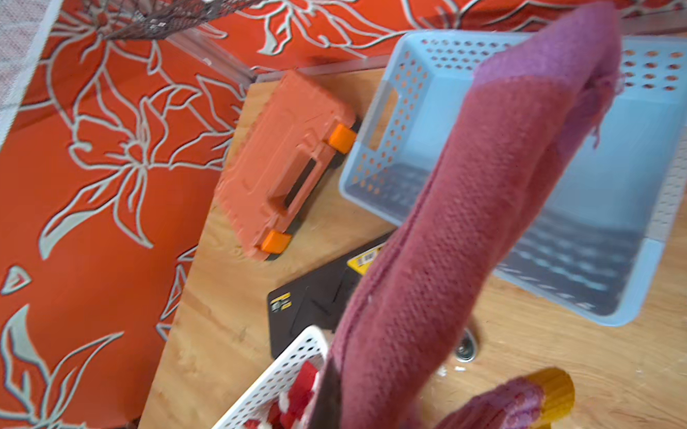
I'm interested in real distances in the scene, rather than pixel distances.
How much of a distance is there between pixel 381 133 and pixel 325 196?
131 mm

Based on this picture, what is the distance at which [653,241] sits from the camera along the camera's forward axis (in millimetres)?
235

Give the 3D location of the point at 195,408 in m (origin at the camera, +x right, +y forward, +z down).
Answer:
(-0.251, 0.638, 0.305)

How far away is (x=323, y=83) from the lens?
2.077 ft

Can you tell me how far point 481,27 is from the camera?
0.44 metres

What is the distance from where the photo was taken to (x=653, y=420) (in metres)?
0.28

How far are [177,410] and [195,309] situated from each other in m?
0.16

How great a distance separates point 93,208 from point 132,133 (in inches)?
5.77

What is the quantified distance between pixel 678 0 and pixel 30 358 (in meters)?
1.01

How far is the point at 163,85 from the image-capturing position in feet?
2.30

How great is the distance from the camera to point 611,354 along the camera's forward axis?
0.995ft

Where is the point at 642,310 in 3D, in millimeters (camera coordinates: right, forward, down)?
(255, 295, 75)

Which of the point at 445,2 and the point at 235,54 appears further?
the point at 235,54

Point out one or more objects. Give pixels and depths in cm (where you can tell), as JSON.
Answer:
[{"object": "orange tool case", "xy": [283, 164], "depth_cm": 55.1}, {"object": "blue basket", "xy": [432, 52], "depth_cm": 42.2}, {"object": "purple sock", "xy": [459, 223]}]

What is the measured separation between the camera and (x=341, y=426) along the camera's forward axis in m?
0.07

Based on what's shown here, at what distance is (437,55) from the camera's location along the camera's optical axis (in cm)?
42.0

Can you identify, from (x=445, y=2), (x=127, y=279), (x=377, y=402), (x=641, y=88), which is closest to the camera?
(x=377, y=402)

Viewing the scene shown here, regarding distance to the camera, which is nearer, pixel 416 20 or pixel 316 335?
pixel 316 335
